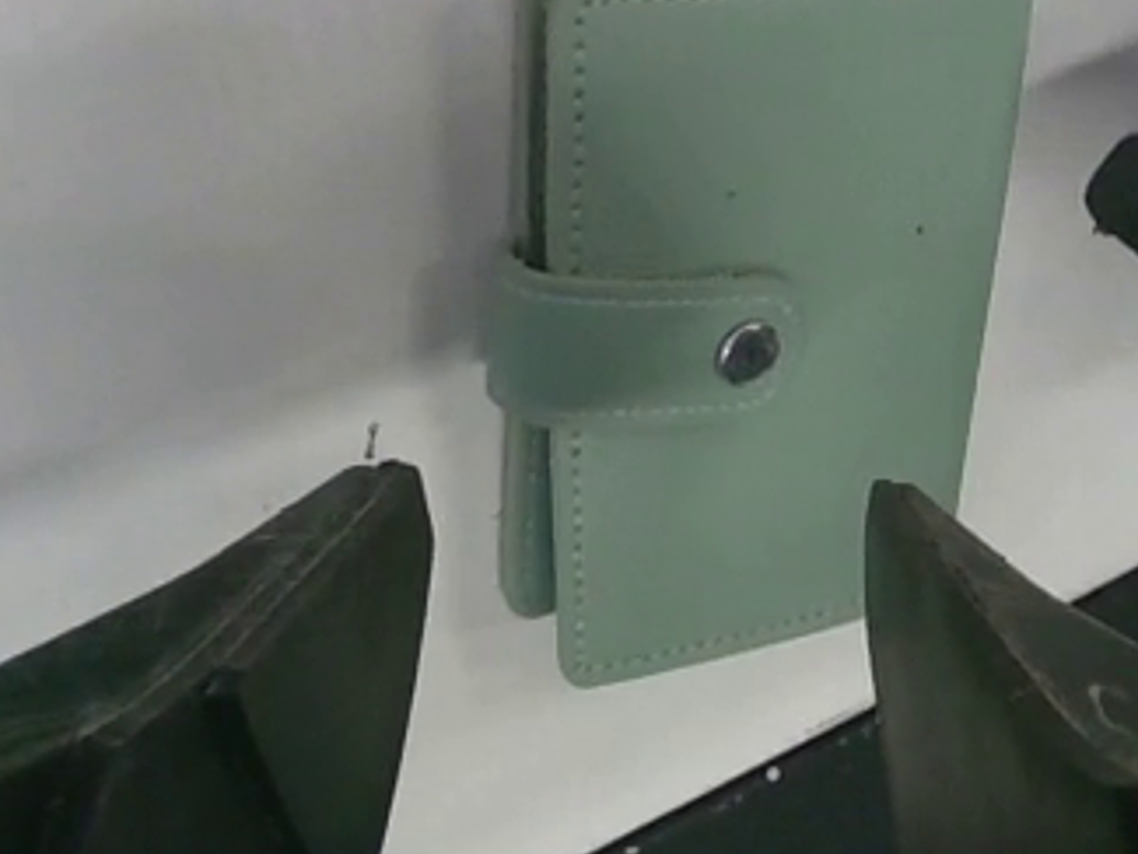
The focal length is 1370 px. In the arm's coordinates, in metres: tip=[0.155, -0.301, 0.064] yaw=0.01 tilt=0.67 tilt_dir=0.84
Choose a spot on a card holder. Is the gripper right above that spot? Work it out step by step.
Card holder: pixel (765, 113)
Where the gripper would land: (489, 343)
Error right in the image ≈ 0.038 m
Error up in the image ≈ 0.029 m
Image right, in the arm's axes = (cos(yaw), sin(yaw)) = (cos(0.01), sin(0.01)) = (1.000, 0.010)
Image up, in the arm's axes = (-sin(yaw), cos(yaw)) = (-0.010, 1.000)
Move = error right · image right + error up · image up = 0.038 · (1.000, 0.010) + 0.029 · (-0.010, 1.000) = (0.038, 0.029) m
New position = tip + move = (0.155, -0.301) + (0.038, 0.029) = (0.193, -0.272) m
Distance to move = √(0.038² + 0.029²) = 0.048 m
Lined up (within 0.02 m)? 0.048 ≥ 0.02, so no
